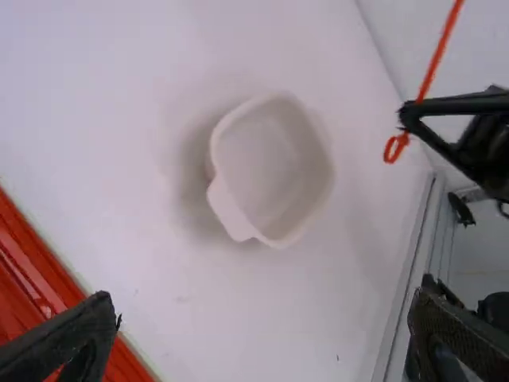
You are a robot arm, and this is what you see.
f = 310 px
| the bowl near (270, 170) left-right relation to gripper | Right. |
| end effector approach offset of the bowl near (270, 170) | 28.6 cm. |
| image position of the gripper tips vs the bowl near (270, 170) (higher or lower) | Lower. |
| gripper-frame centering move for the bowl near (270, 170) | 1.1 cm right; 7.0 cm down. |
